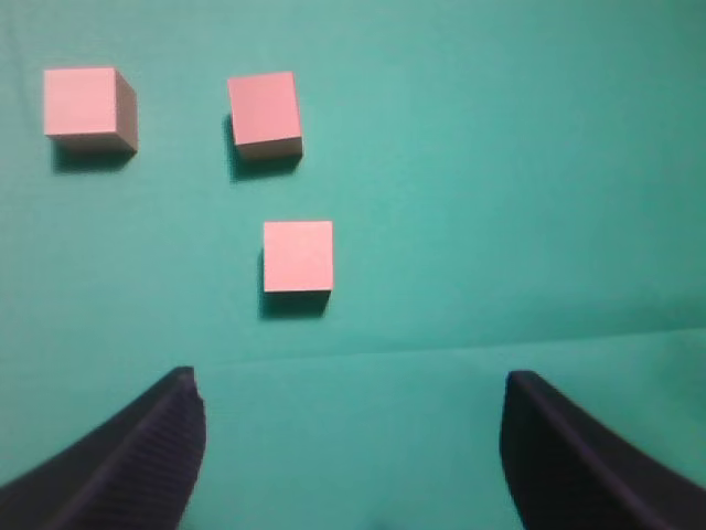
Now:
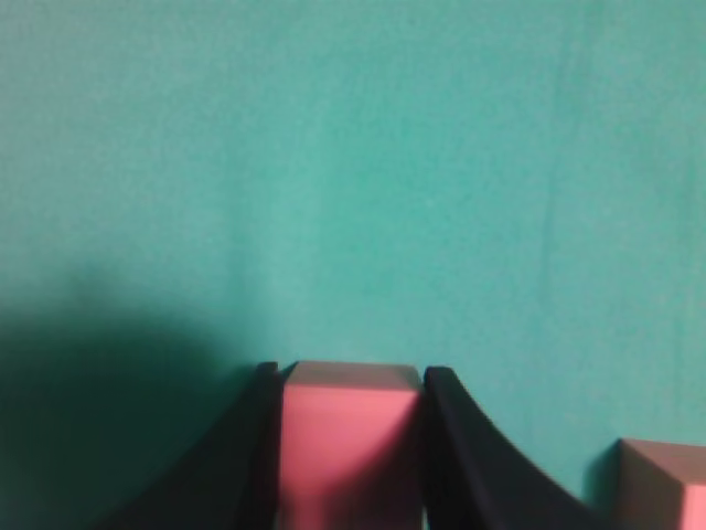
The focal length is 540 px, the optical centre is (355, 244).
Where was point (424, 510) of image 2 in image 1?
on the gripper
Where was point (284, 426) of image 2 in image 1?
on the gripper
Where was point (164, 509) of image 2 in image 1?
on the gripper
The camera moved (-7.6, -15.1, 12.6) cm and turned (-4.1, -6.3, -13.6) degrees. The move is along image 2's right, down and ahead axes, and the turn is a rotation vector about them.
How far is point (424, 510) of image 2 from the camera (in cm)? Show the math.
Same point in image 1: it moves with the camera, so can't triangulate
Estimated depth ≈ 10.3 cm
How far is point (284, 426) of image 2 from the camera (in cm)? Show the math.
Same point in image 1: it moves with the camera, so can't triangulate
Estimated depth ≈ 9.6 cm
